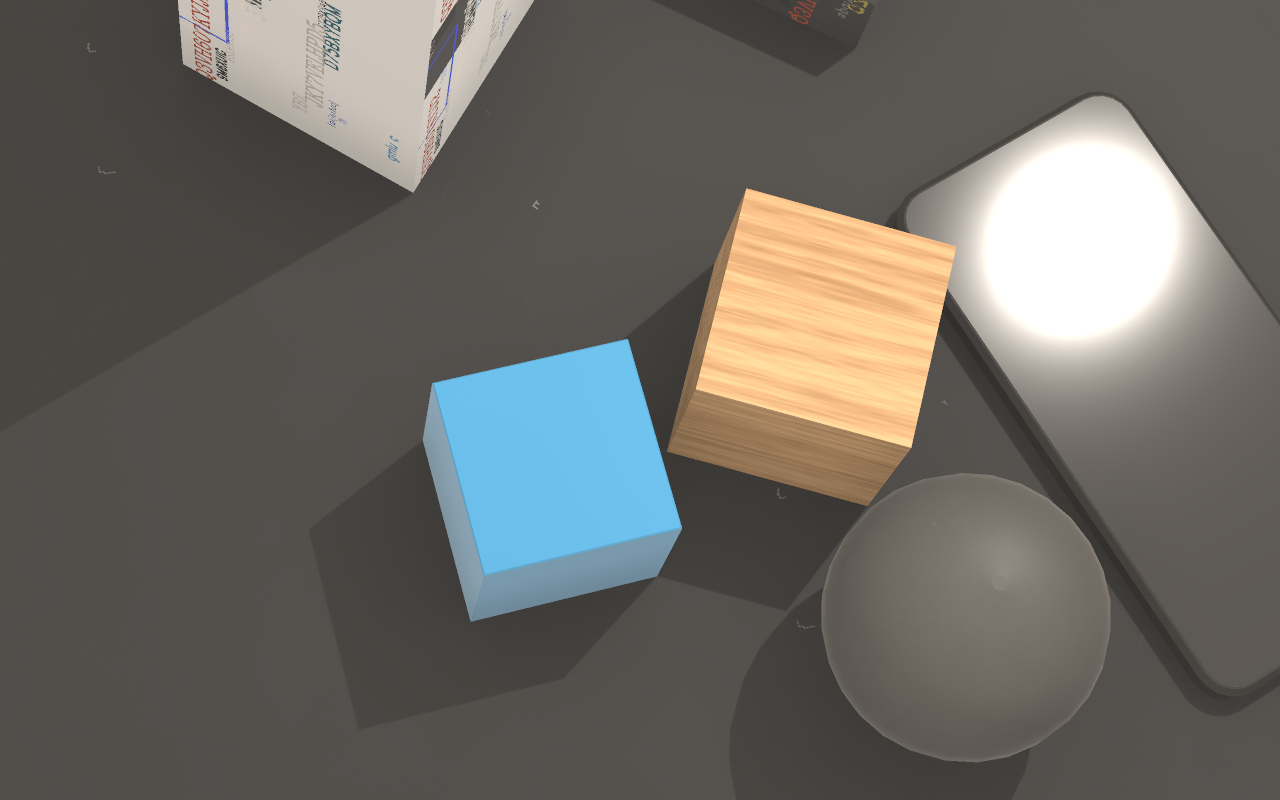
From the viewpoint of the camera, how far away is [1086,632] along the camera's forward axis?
0.636 meters

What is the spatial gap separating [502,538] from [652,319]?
93 mm

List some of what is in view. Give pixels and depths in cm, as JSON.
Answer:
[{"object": "ball", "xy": [966, 617], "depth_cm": 62.5}]

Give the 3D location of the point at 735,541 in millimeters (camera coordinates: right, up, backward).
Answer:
(23, -34, -692)

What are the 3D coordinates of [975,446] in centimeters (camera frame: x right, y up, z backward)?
(8.3, -1.2, -70.7)

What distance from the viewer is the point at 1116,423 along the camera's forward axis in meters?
0.704

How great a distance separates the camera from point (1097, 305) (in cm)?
71.3

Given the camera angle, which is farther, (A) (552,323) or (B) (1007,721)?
(A) (552,323)

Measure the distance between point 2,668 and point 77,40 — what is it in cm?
16.0

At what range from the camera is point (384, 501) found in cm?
68.4

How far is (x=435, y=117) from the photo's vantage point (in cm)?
67.9

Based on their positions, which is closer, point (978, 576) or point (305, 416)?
point (978, 576)

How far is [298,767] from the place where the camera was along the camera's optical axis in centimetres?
66.3

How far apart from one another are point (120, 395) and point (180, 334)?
21mm

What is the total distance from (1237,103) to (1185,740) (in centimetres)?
17.1

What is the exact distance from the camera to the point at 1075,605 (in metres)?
0.633

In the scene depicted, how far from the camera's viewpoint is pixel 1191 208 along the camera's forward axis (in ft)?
2.375

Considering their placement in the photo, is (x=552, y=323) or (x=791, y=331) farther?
(x=552, y=323)
